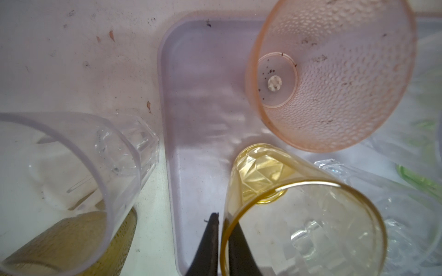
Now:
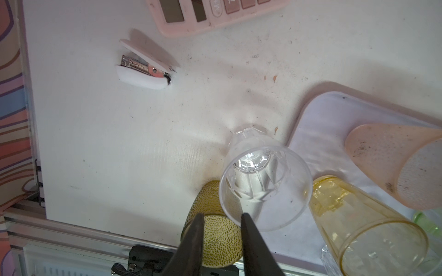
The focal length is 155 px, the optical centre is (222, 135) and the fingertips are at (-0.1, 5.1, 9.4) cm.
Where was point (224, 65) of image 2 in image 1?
[37, 41]
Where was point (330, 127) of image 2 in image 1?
[216, 75]
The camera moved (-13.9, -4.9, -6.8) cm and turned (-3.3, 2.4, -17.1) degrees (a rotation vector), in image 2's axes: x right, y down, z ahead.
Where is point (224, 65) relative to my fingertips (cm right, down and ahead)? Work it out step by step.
Same point in image 1: (37, 41)
Lens distortion: small
Without the rotation = (37, 41) rotated by (3.3, -2.4, 17.1) degrees = (52, -34)
Shift in x = 52 - 224 = -172 px
Pixels from centre = 52 - 222 = -170 px
Depth = (focal length · move right - pixels from centre · move ahead) / shift = (155 · (-13.9) - (-170) · (-6.8)) / (-172) = (-2154.5 - 1156) / (-172) = -3310.5 / (-172) = 19.2 cm
Right of the camera ≈ 0.3 cm
Down from the camera ≈ -8.2 cm
Offset = (right, down, depth) - fingertips = (0.3, -8.2, 19.2) - (-0.1, 5.1, 9.4) = (0.4, -13.3, 9.8) cm
Between the fingers? no
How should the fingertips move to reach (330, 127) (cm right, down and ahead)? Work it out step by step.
Same point in image 1: (216, 75)
Lens distortion: small
Without the rotation = (216, 75) rotated by (3.3, -2.4, 17.1) degrees = (229, 65)
Shift in x = 229 - 330 = -101 px
Pixels from centre = 229 - 222 = 7 px
Depth = (focal length · move right - pixels from centre · move ahead) / shift = (155 · (-13.9) - 7 · (-6.8)) / (-101) = (-2154.5 - (-47.6)) / (-101) = -2106.9 / (-101) = 20.9 cm
Right of the camera = (x - centre x) · depth / focal length = (330 - 222) · 20.9 / 155 = 14.6 cm
Down from the camera = (y - centre y) · depth / focal length = (127 - 135) · 20.9 / 155 = -1.1 cm
Offset = (right, down, depth) - fingertips = (14.6, -1.1, 20.9) - (-0.1, 5.1, 9.4) = (14.7, -6.2, 11.5) cm
Between the fingers? no
